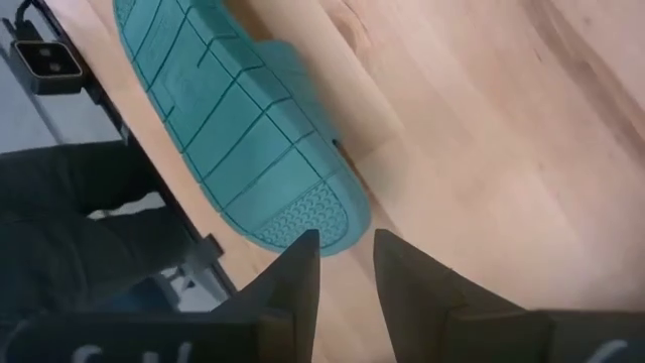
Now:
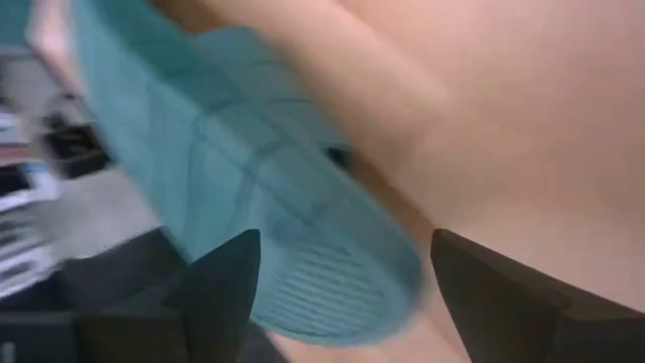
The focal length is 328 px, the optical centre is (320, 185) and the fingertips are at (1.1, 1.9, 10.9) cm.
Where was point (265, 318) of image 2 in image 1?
[257, 235]
